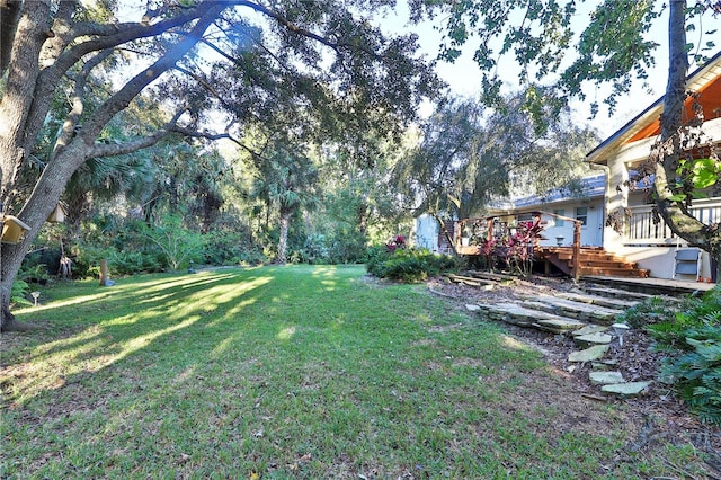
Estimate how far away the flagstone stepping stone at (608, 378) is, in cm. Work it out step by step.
Edge pixels: (588, 378), (623, 378)
Actual size: about 35.6 cm
Size in the image = 623 - 588 = 35 px
Focal length: about 320 px
Depth = focal length * actual size / size in the image = 320 * 35.6 / 35 = 325.5 cm
